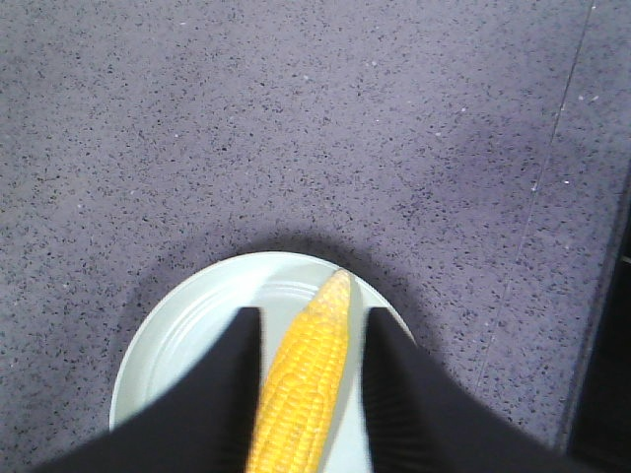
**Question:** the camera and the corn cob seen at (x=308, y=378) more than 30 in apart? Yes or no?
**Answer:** No

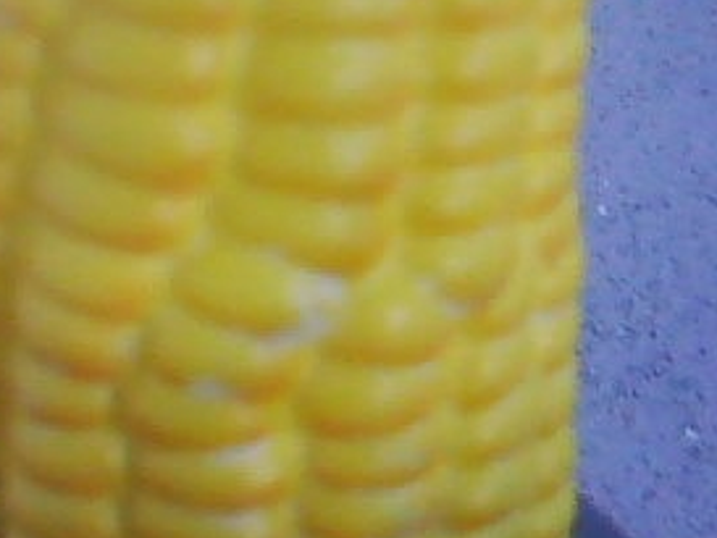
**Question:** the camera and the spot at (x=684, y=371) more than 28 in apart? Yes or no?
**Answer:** No

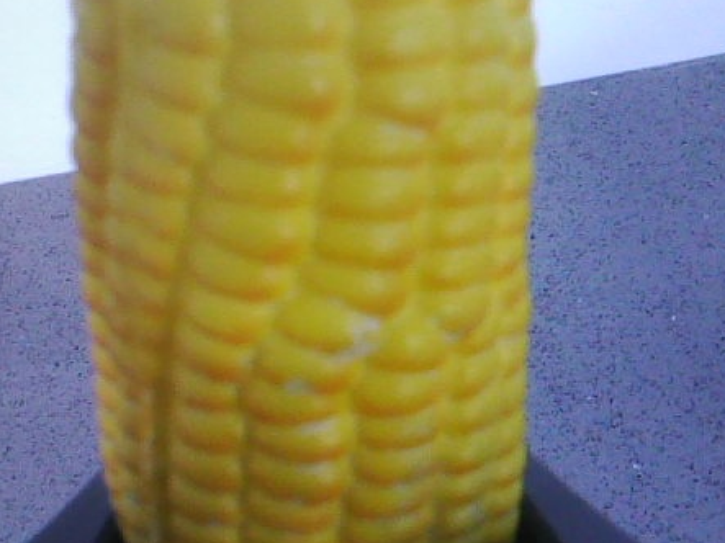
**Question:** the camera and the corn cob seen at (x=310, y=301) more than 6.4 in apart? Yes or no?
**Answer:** No

